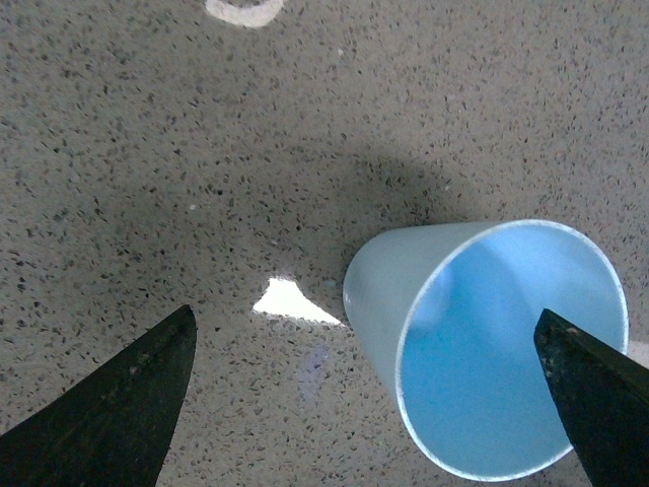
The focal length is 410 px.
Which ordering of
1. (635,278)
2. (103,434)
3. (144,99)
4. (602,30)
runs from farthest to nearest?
(635,278) > (602,30) > (144,99) > (103,434)

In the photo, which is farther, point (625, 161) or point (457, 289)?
point (625, 161)

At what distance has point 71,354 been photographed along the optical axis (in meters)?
0.159

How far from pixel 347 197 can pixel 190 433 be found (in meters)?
0.125

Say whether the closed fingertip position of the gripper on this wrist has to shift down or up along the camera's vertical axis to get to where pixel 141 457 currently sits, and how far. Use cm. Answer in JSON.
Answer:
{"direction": "down", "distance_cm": 2.2}

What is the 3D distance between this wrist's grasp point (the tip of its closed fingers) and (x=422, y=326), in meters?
0.093

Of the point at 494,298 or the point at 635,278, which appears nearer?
the point at 494,298

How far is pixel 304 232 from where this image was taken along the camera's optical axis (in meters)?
0.177

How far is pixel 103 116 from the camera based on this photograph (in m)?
0.151

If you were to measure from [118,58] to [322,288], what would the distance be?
122 millimetres

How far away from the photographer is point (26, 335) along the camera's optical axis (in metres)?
0.153

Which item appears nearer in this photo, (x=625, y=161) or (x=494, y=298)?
(x=494, y=298)

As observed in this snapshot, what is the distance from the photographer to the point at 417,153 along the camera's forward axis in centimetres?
18.6

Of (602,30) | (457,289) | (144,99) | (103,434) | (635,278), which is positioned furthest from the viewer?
(635,278)

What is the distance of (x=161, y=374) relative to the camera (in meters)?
0.083

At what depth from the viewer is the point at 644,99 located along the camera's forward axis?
218mm

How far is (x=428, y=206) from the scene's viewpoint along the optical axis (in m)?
0.191

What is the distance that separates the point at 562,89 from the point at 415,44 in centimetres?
8.4

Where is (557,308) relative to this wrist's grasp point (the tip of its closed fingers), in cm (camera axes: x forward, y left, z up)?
(3.2, -6.8, -0.1)

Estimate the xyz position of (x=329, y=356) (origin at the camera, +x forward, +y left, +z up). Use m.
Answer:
(0.188, -0.002, -0.050)

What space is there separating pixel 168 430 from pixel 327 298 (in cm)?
10.3

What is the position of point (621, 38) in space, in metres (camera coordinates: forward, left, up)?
(0.209, -0.154, 0.110)

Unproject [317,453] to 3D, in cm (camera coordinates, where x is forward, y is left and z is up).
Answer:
(19.4, 0.3, -9.8)

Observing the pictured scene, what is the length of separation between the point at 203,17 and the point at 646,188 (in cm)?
24.5

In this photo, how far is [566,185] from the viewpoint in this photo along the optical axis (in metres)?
0.211

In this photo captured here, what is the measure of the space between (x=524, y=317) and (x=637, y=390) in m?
0.076

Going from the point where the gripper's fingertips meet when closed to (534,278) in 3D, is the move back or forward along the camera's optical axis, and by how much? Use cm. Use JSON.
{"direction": "forward", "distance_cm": 3.6}
